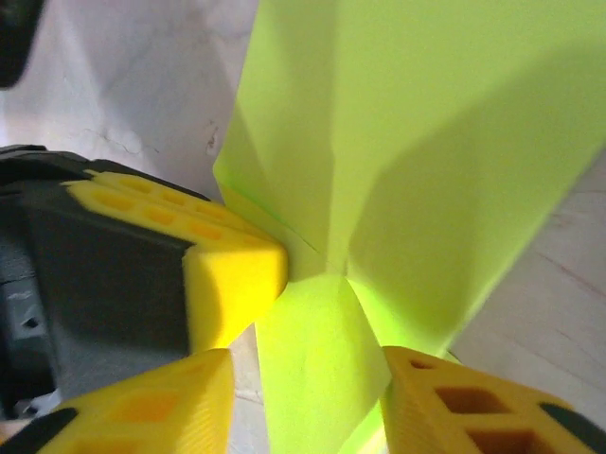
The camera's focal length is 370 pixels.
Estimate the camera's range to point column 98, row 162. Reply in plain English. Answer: Its depth is about 0.121 metres.
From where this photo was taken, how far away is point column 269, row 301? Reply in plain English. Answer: That's 0.114 metres.
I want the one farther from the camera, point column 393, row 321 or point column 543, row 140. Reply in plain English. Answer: Looks like point column 393, row 321.
